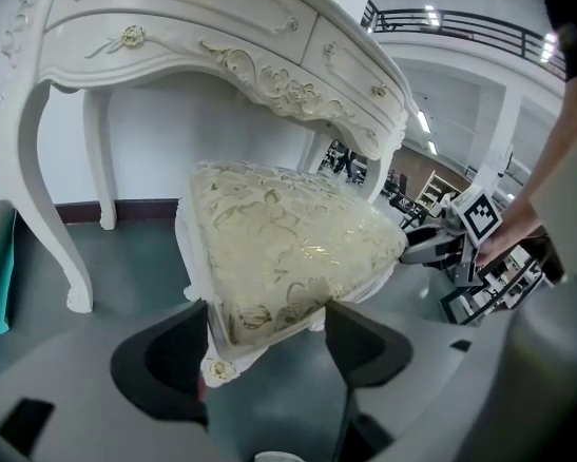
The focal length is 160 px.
If you stretched a string from the point at <186, 130> straight to the point at <412, 193>, how long would it be?
About 610.3 cm
Camera distance of the point at <196, 326>?
About 6.2 cm
I'd like the distance from the camera to the point at <186, 130>.
About 45.7 cm
The point at <354, 136> — depth?
About 35.4 cm
is the point at <349, 127> closer than 53 cm to the camera
Yes
Is the camera more than 200 cm away from the point at <412, 193>?
Yes
Depth reading at the point at <158, 129>?
About 39.6 cm
The point at <180, 167> closer than 40 cm to the lens?
No
